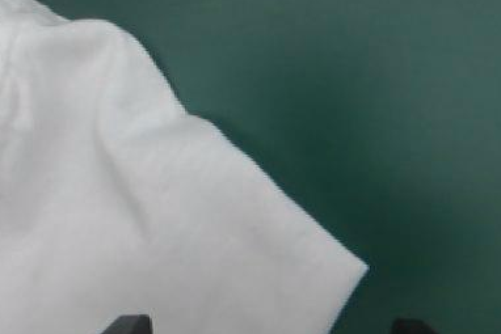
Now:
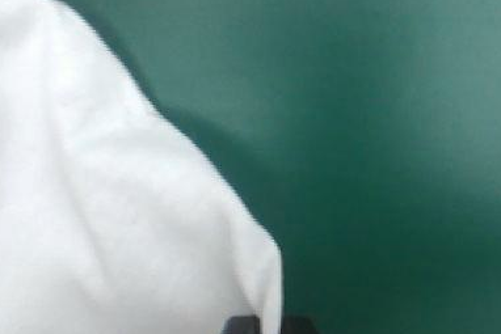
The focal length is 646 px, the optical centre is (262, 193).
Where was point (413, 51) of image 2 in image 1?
[384, 67]
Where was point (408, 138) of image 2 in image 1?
[381, 133]
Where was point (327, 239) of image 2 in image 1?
[319, 215]
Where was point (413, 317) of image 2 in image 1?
[388, 279]
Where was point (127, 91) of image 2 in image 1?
[165, 96]
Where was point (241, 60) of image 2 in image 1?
[254, 74]
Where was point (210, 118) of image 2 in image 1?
[228, 119]
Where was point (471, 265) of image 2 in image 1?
[432, 234]
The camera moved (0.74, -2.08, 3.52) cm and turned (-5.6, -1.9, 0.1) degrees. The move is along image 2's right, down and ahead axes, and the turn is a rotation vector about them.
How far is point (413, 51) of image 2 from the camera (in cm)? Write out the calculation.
Same point in image 1: (384, 67)
Lens distortion: small
Corrected for the turn = (384, 67) rotated by (5.6, 1.9, -0.1) degrees = (409, -1)
Disparity in y = -1 - 51 = -52 px
Pixels from centre = -1 - 193 = -194 px
Depth = (focal length × move down - pixels from centre × move ahead) / disparity = (646 × (-2.08) - (-194) × 3.52) / (-52) = (-1343.68 - (-682.88)) / (-52) = -660.8 / (-52) = 12.7 cm
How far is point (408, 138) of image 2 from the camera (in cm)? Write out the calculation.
Same point in image 1: (381, 133)
Lens distortion: small
Corrected for the turn = (381, 133) rotated by (5.6, 1.9, -0.1) degrees = (405, 68)
Disparity in y = 68 - 138 = -70 px
Pixels from centre = 68 - 193 = -125 px
Depth = (focal length × move down - pixels from centre × move ahead) / disparity = (646 × (-2.08) - (-125) × 3.52) / (-70) = (-1343.68 - (-440)) / (-70) = -903.68 / (-70) = 12.9 cm
